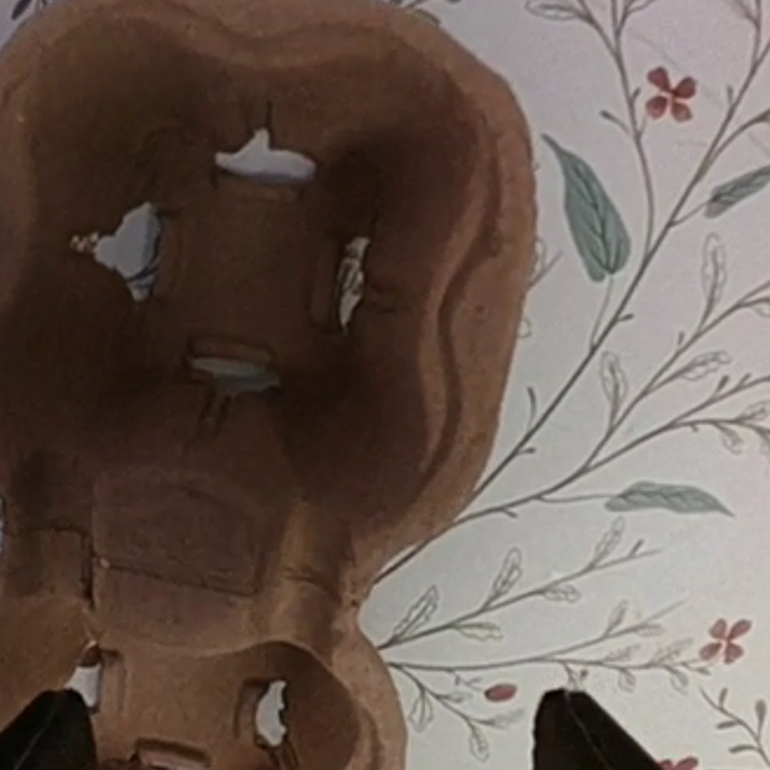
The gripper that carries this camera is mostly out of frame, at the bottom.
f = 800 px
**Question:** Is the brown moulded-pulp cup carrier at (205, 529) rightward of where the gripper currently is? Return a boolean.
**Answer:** False

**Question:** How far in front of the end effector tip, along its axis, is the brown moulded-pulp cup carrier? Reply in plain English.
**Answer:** The forward distance from the fingertips along the approach axis to the brown moulded-pulp cup carrier is 4.9cm.

